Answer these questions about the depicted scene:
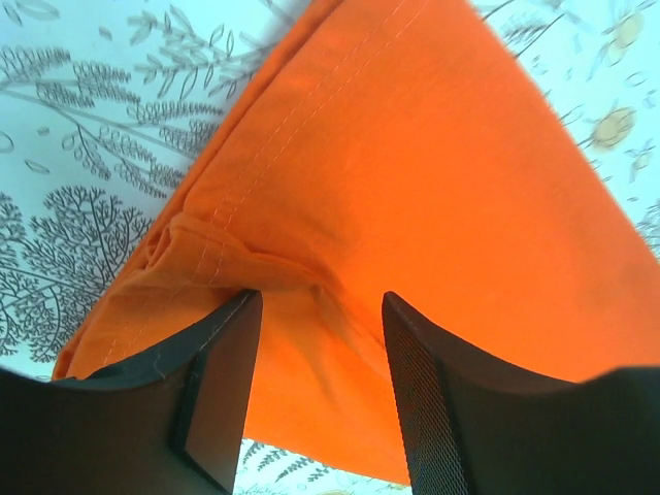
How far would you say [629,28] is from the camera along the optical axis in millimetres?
152

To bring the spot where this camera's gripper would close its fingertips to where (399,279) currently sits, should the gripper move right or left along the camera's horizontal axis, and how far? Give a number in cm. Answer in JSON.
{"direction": "right", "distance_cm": 3.6}

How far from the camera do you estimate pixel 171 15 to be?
114mm

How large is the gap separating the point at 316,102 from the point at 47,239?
0.10 meters

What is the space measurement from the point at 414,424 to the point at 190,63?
11.8cm

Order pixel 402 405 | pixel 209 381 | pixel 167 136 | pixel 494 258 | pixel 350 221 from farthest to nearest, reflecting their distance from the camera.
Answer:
pixel 494 258 → pixel 350 221 → pixel 167 136 → pixel 402 405 → pixel 209 381

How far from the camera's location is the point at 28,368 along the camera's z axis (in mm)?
159

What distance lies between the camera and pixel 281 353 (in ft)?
0.59

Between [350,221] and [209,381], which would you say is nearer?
[209,381]

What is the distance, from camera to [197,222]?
133mm

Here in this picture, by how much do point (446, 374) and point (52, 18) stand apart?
13.2 cm

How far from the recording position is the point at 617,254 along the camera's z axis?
208mm

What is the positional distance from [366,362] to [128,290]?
0.11 metres

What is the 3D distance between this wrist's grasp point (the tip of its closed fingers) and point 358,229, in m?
0.03

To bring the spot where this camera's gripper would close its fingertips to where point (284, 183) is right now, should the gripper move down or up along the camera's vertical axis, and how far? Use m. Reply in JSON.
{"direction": "up", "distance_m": 0.042}

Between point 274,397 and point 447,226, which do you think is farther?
point 274,397

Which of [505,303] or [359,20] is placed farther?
[505,303]

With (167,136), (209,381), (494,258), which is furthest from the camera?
(494,258)

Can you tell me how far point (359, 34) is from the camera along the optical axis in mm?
120

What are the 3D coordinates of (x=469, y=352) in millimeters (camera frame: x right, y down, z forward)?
(33, 22, 89)

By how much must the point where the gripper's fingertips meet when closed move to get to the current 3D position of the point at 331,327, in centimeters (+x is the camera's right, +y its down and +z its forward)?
(0.6, 1.5, 2.6)

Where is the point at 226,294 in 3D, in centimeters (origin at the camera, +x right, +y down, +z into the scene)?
(-3.5, 1.6, 14.7)

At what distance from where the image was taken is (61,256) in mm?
140

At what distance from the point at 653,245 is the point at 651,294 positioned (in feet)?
0.11

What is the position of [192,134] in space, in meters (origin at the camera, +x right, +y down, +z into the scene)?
(-0.042, -0.038, 0.131)

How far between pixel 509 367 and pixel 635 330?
23.6 centimetres

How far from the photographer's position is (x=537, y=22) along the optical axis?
142 millimetres
